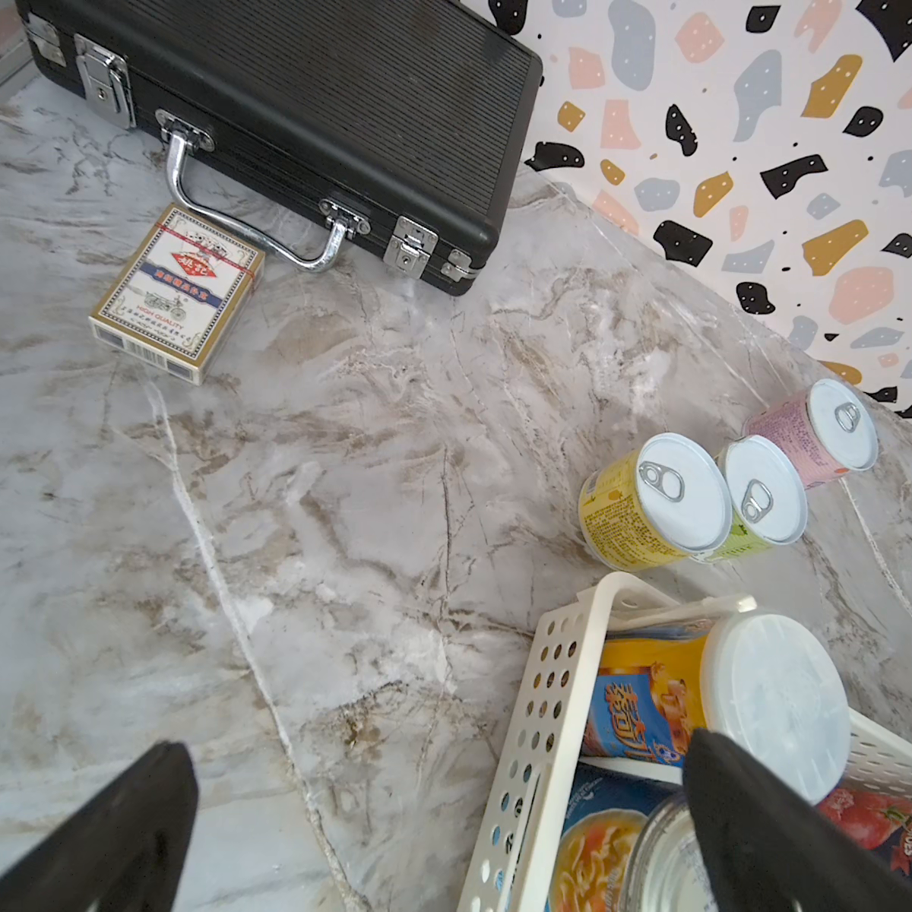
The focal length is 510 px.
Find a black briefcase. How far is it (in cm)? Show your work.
Location: (360, 106)
Endpoints: (56, 82), (518, 158)
Size in pixels = √((518 − 56)² + (158 − 82)²) = 468 px
Physical size ≈ 29.2 cm
Depth = focal length × physical size / size in pixels = 510 × 29.2 / 468 = 31.8 cm
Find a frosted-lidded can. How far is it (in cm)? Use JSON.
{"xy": [821, 429], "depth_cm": 39.9}
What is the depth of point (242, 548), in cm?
27.6
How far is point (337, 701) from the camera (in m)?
0.269
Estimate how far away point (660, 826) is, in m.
0.191
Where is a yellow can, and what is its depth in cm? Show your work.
Location: (654, 508)
Endpoints: (580, 524), (724, 481)
Size in pixels = √((724 − 580)² + (524 − 481)²) = 150 px
Physical size ≈ 9.5 cm
Depth = focal length × physical size / size in pixels = 510 × 9.5 / 150 = 32.3 cm
